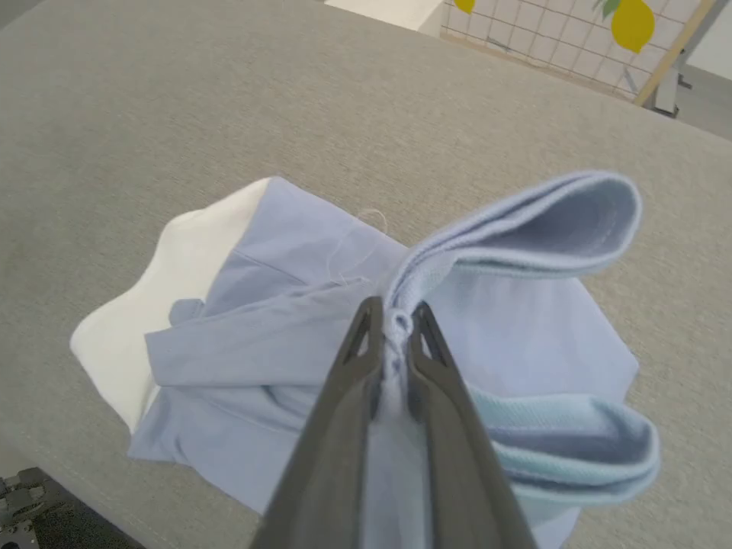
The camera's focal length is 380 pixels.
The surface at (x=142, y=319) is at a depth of two hundred forty-seven millimetres.
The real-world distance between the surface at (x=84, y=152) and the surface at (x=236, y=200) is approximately one hundred sixty-eight millimetres.
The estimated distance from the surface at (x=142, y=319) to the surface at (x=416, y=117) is two hundred sixty-four millimetres.
